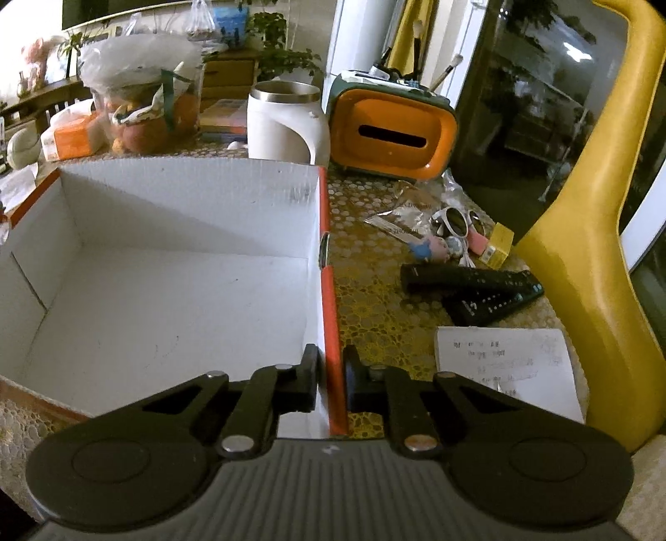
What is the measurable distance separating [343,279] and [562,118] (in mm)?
2974

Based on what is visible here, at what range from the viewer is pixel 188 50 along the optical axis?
365 millimetres

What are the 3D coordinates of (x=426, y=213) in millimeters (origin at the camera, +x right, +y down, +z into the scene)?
(117, -78, 360)

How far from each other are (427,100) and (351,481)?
43.5 cm

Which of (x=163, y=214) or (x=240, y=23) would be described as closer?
(x=163, y=214)

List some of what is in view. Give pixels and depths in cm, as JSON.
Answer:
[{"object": "counter", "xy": [375, 291], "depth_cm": 30.6}, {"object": "box", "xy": [187, 300], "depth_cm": 23.8}]

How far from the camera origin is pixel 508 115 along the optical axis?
5.850ft

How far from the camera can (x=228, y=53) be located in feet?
4.131

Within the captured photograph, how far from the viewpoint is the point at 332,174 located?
44.9 cm

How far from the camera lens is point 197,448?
5.1cm

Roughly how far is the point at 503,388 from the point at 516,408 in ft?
0.738

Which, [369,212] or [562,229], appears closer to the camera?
[369,212]

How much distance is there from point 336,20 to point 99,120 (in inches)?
55.10

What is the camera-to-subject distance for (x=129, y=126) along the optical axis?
38.2 cm

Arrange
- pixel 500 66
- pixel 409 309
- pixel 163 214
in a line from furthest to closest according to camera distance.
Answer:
pixel 500 66, pixel 409 309, pixel 163 214

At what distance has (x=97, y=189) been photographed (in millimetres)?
224

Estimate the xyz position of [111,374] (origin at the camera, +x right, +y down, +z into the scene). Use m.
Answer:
(-0.161, 0.071, 0.180)

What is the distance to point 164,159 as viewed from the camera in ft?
0.720
